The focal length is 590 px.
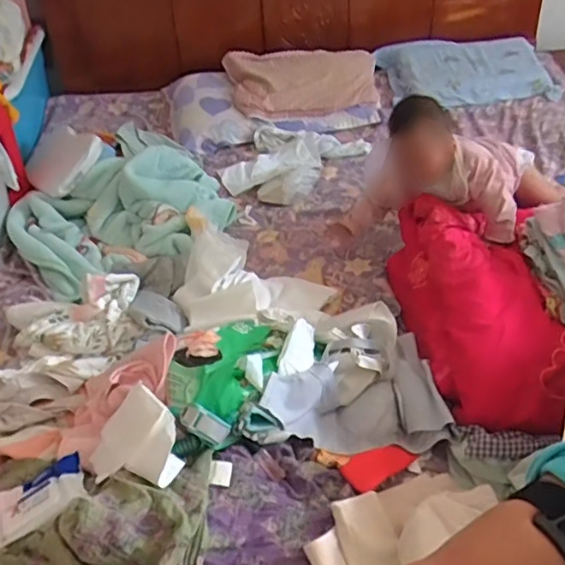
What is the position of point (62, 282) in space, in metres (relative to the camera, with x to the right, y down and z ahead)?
(-0.529, -0.001, 1.417)

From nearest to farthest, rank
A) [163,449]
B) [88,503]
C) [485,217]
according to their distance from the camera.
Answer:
1. [88,503]
2. [163,449]
3. [485,217]

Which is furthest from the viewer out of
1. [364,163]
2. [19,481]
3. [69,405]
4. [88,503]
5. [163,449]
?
[364,163]

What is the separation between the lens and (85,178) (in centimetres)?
153.2

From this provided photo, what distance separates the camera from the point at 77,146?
1579 millimetres

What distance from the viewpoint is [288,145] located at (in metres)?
1.825

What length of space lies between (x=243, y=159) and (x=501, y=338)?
41.99 inches

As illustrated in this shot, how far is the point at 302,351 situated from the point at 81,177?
0.802 metres

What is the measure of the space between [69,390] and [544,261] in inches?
39.13

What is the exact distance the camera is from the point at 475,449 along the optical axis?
102.7 cm

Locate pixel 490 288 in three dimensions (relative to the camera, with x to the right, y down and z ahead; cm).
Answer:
(40.5, 1.3, 115.1)

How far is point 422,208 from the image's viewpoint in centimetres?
138.8

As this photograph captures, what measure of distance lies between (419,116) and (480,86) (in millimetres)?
673

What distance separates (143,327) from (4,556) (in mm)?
474

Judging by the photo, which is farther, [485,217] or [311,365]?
[485,217]

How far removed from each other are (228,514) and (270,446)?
0.511ft

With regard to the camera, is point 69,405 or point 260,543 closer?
point 260,543

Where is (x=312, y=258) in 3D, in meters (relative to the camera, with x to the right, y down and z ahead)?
(0.083, -0.064, 1.604)

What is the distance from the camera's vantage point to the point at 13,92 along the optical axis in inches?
64.60

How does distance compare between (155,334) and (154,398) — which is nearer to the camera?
(154,398)

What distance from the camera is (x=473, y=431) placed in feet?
3.419

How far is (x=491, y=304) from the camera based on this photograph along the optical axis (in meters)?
1.137

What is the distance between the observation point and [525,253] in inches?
50.75
